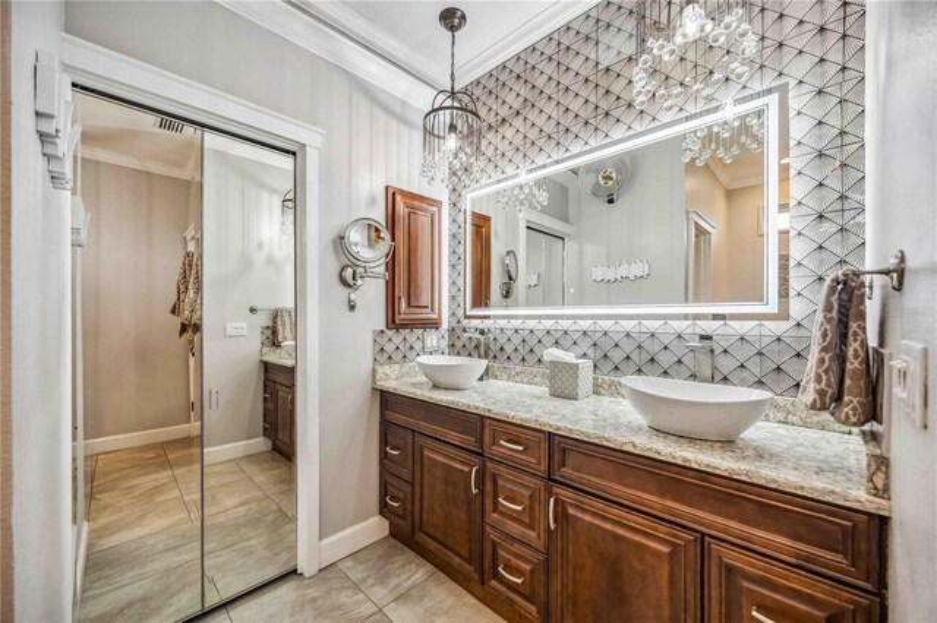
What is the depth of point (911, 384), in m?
0.589
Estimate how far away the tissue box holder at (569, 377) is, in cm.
178.3
